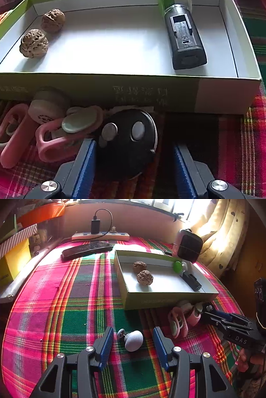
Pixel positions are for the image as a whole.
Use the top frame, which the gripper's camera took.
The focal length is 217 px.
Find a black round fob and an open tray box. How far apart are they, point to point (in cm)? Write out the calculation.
Black round fob: at (128, 143), depth ~ 10.5 cm
Open tray box: at (249, 51), depth ~ 12.4 cm
Offset across the image ~ 9.3 cm
Depth offset = 12.4 - 10.5 = 1.9 cm
Straight-line distance = sqrt(offset across the image**2 + depth offset**2) = sqrt(9.3**2 + 1.9**2) = 9.5 cm
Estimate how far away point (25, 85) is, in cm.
14.5
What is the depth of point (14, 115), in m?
0.142
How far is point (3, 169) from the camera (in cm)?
13.2
